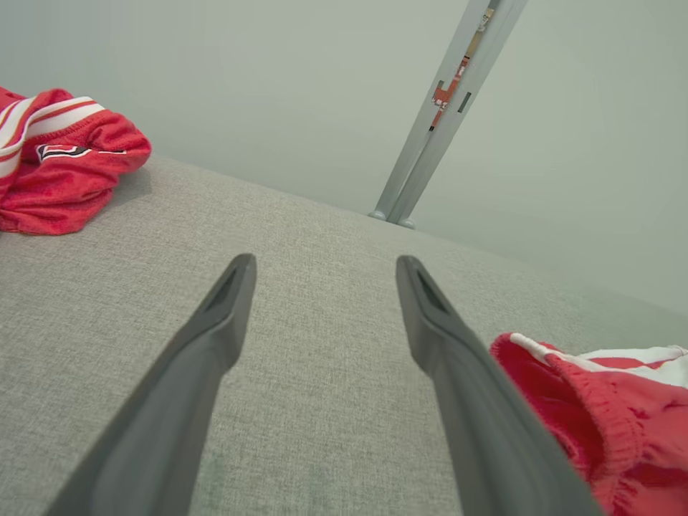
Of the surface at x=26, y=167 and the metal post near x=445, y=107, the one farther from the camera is the metal post near x=445, y=107.
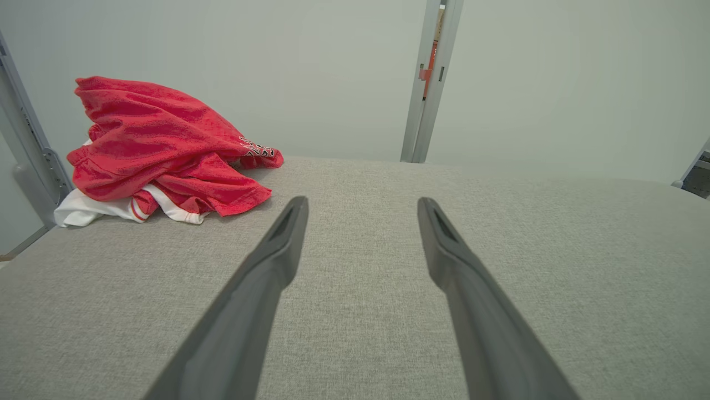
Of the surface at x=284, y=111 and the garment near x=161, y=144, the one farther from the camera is the surface at x=284, y=111.
